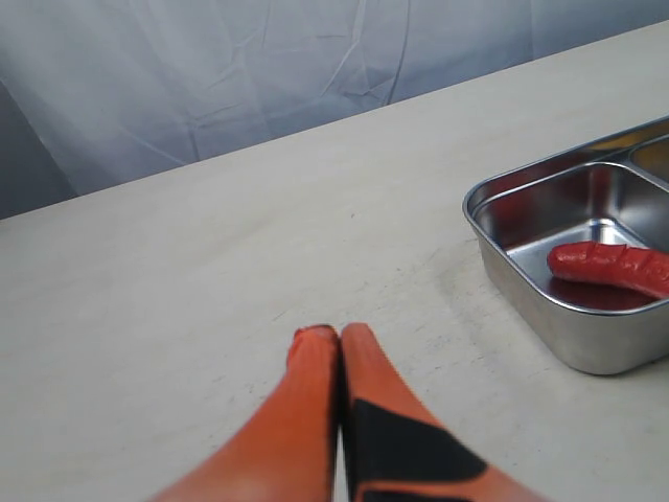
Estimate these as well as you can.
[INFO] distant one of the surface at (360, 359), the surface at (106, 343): the surface at (106, 343)
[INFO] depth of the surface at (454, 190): 492 millimeters
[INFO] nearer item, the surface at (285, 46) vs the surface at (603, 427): the surface at (603, 427)
